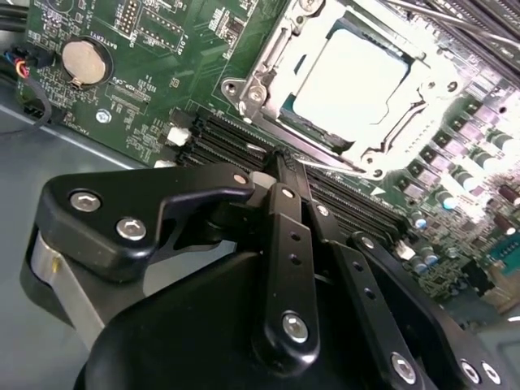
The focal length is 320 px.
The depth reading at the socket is one hundred fifty-two millimetres.
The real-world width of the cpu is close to forty-three millimetres.
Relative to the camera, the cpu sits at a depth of one hundred fifty millimetres.
